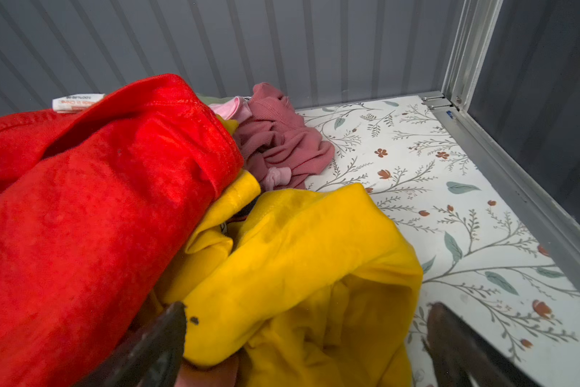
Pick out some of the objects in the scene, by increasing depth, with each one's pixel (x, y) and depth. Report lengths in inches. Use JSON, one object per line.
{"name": "pink cloth garment", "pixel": [275, 177], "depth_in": 9.7}
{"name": "pink cloth garment", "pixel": [237, 109], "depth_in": 10.1}
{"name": "red cloth garment", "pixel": [275, 135], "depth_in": 10.3}

